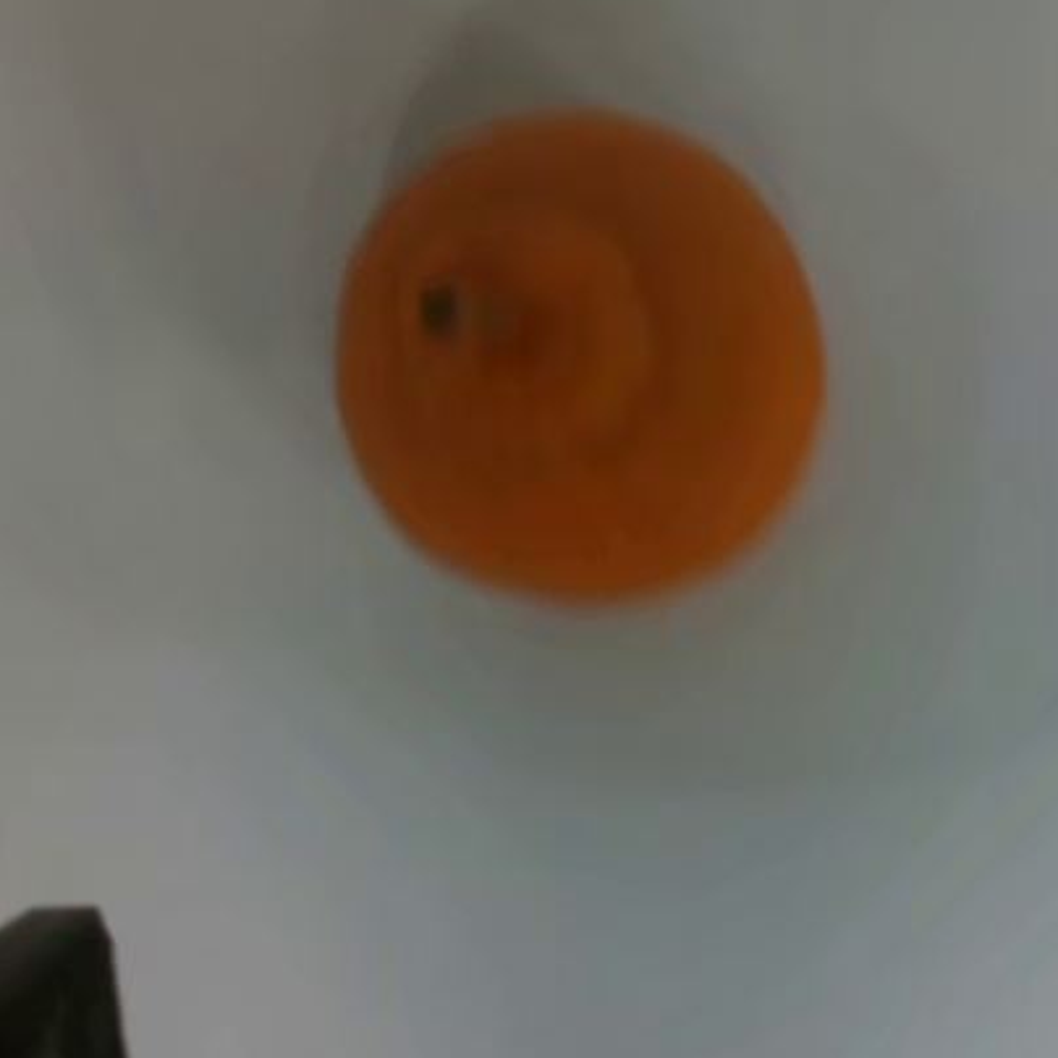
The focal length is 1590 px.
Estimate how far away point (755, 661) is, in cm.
29.7
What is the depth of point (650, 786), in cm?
29.5
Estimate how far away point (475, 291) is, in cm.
22.9
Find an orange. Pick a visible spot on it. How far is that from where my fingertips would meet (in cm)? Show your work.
Where the fingertips would meet: at (698, 1006), depth ≈ 12.0 cm
Orange: at (582, 333), depth ≈ 23.1 cm
Forward = object depth - fingertip depth = 23.1 - 12.0 = 11.1 cm
Right of the fingertips ≈ -1.5 cm
Down from the fingertips ≈ -7.0 cm
Straight-line distance = sqrt(forward^2 + right^2 + down^2) = sqrt(11.1^2 + (-1.5)^2 + (-7.0)^2) = 13.2 cm
